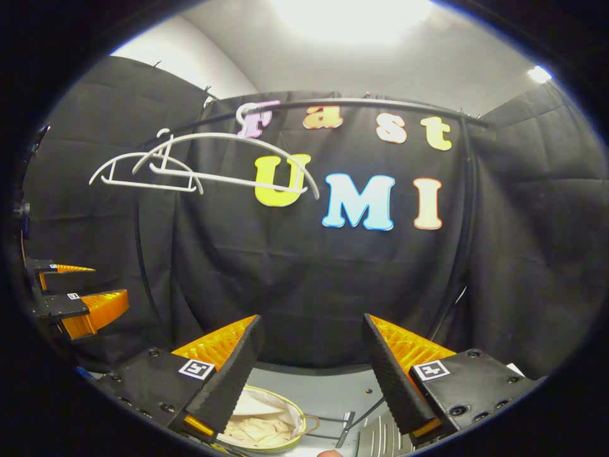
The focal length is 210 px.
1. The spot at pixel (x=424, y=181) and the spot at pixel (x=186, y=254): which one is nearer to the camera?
The spot at pixel (x=424, y=181).
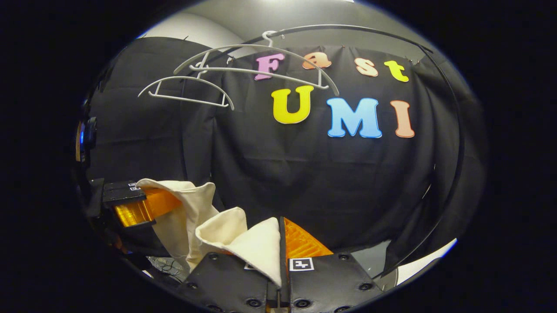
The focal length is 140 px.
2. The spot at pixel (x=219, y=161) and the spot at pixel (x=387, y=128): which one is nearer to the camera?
The spot at pixel (x=387, y=128).
